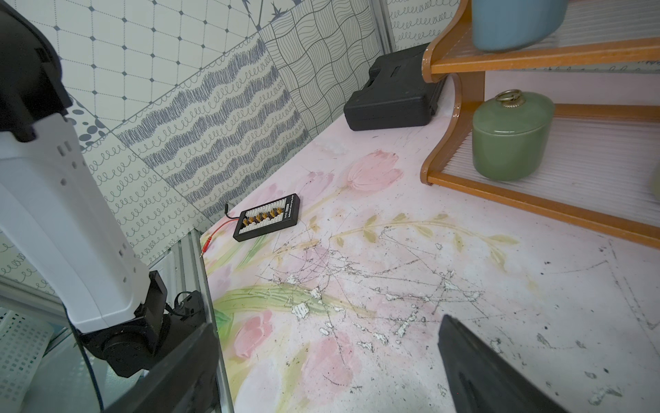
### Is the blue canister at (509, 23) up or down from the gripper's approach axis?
up

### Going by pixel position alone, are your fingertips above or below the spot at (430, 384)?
above

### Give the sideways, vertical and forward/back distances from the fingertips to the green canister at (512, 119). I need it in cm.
20.2 to the right, then 5.0 up, then 20.3 forward

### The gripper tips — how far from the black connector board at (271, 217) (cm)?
38.8

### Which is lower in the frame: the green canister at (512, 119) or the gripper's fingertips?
the gripper's fingertips

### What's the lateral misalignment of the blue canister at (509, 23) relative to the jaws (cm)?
16.6 to the right

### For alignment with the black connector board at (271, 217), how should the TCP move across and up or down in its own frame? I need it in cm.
11.4 to the left, then 14.6 down

